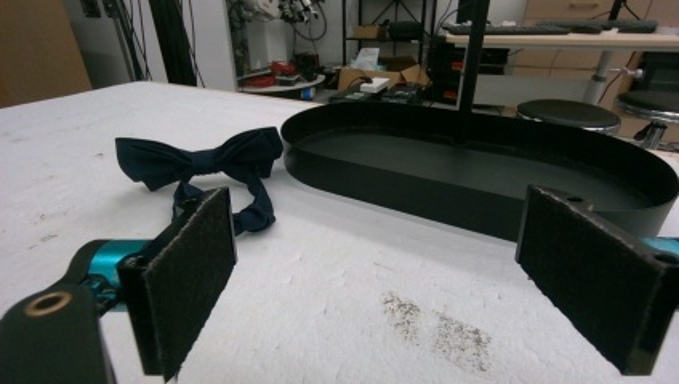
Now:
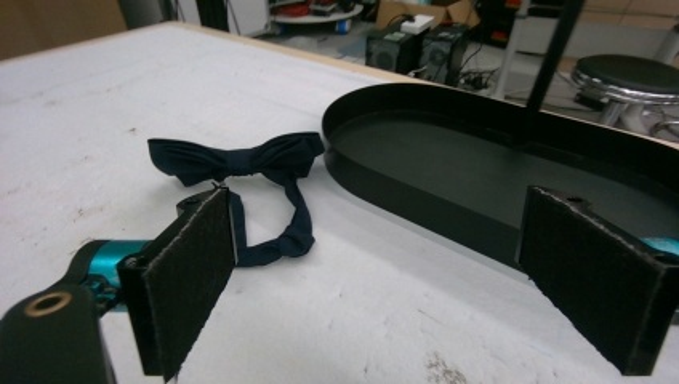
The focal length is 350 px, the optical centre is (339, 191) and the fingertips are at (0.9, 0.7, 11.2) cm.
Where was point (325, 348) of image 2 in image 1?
[286, 298]
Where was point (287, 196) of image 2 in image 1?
[250, 190]
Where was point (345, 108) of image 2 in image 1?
[303, 122]
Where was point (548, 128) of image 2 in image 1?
[483, 127]
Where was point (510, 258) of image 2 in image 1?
[457, 218]
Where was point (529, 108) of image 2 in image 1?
[462, 110]
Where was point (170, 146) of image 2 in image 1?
[137, 144]
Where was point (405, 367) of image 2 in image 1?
[363, 305]
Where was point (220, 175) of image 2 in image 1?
[185, 173]
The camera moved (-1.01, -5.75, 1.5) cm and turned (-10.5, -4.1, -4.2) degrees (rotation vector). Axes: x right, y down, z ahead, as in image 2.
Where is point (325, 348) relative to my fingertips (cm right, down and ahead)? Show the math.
In image 1: (286, 298)
Lens distortion: small
With the camera's turn undone = (286, 298) rotated by (10.5, 4.1, 4.2) degrees = (308, 227)
Shift in y = 227 - 348 = -121 px
Pixels from centre = 227 - 191 = 36 px
Depth = (focal length * move down - pixels from centre * move ahead) / shift = (350 * (-5.75) - 36 * 1.5) / (-121) = (-2012.5 - 54) / (-121) = -2066.5 / (-121) = 17.1 cm
Right of the camera = (x - centre x) * depth / focal length = (325 - 339) * 17.1 / 350 = -0.7 cm
Down from the camera = (y - centre y) * depth / focal length = (348 - 191) * 17.1 / 350 = 7.7 cm
Offset = (right, down, depth) - fingertips = (-0.7, 7.7, 17.1) - (0.9, 0.7, 11.2) = (-1.6, 7.0, 5.9) cm
Is that point where the fingertips would close? no
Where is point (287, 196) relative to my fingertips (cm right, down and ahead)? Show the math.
In image 1: (250, 190)
Lens distortion: small
With the camera's turn undone = (250, 190) rotated by (10.5, 4.1, 4.2) degrees = (278, 120)
Shift in y = 120 - 196 = -76 px
Pixels from centre = 120 - 191 = -71 px
Depth = (focal length * move down - pixels from centre * move ahead) / shift = (350 * (-5.75) - (-71) * 1.5) / (-76) = (-2012.5 - (-106.5)) / (-76) = -1906 / (-76) = 25.1 cm
Right of the camera = (x - centre x) * depth / focal length = (287 - 339) * 25.1 / 350 = -3.7 cm
Down from the camera = (y - centre y) * depth / focal length = (196 - 191) * 25.1 / 350 = 0.4 cm
Offset = (right, down, depth) - fingertips = (-3.7, 0.4, 25.1) - (0.9, 0.7, 11.2) = (-4.6, -0.3, 13.9) cm
Is that point where the fingertips would close? no
